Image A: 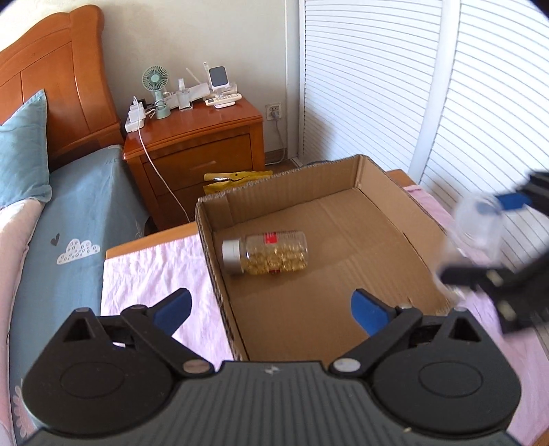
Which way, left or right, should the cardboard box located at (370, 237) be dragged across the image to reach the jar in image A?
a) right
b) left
b)
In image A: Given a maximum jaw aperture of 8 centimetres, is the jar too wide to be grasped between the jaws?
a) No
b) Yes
a)
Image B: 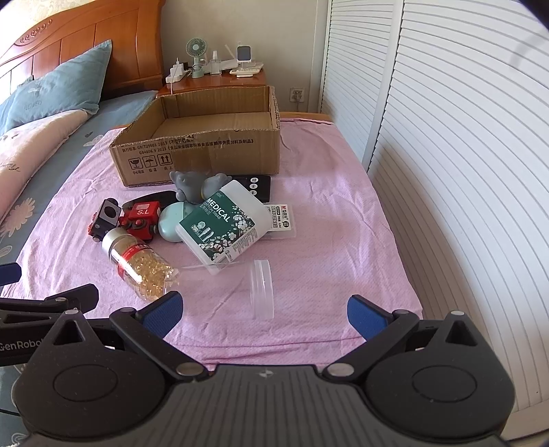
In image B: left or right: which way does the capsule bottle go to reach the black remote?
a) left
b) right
b)
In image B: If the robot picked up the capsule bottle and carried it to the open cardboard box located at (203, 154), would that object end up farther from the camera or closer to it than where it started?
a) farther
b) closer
a)
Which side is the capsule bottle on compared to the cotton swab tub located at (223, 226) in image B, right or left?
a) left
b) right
a)
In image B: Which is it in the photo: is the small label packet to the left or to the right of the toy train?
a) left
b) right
b)
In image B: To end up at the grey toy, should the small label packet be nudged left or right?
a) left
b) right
a)
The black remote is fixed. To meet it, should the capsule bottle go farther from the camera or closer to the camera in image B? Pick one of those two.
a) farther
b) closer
a)
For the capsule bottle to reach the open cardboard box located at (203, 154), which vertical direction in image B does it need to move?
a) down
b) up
b)
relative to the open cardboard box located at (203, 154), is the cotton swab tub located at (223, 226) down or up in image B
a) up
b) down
b)
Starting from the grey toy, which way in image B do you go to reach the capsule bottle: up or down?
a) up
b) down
b)
